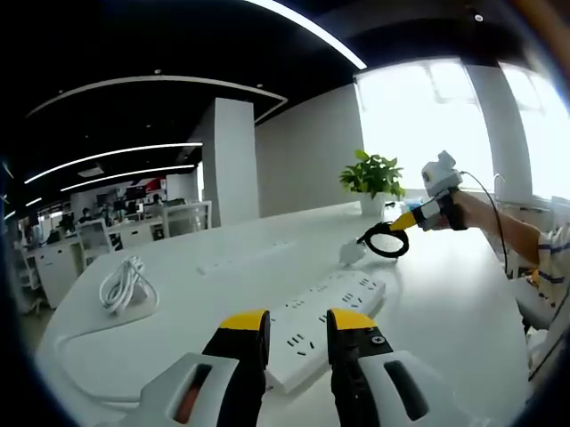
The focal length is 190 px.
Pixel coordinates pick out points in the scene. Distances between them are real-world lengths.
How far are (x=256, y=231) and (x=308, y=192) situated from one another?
7.782 ft

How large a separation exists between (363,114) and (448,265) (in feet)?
8.39

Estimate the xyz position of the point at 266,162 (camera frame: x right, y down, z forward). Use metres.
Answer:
(-0.531, -1.227, 3.599)

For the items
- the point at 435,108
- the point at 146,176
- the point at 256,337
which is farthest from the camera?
the point at 146,176

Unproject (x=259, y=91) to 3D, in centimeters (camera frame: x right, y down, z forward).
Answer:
(-52.5, -206.5, 237.0)

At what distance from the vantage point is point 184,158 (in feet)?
14.55

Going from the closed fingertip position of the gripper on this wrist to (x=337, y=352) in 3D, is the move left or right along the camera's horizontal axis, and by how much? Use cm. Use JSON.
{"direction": "right", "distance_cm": 2.2}

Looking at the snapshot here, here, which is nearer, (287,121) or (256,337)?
(256,337)

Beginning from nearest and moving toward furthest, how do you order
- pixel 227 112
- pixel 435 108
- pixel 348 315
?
pixel 348 315, pixel 435 108, pixel 227 112

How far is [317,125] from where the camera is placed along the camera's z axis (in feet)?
8.78

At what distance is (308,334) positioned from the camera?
15.9 cm

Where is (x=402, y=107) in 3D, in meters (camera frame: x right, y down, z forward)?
(1.369, -1.471, 1.743)

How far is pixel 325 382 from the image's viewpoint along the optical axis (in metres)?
0.12

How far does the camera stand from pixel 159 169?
427.2 centimetres

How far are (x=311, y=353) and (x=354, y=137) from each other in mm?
2678

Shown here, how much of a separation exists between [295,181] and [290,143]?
68.2 cm

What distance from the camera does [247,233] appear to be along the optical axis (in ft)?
2.45

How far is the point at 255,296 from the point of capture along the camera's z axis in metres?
0.28

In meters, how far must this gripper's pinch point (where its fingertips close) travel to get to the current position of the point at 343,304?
0.10

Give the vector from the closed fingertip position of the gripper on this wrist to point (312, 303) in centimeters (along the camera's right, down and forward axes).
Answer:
(2.4, 4.3, 8.2)

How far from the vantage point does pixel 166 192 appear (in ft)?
14.23

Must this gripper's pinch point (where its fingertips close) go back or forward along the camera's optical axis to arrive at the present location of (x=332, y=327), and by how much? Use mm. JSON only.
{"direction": "back", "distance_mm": 33}

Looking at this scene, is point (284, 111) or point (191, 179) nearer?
point (284, 111)

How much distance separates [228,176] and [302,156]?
1245 millimetres

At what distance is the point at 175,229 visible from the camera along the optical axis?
1363 millimetres

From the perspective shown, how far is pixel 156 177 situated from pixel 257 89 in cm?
397.6

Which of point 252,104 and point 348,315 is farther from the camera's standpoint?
point 252,104
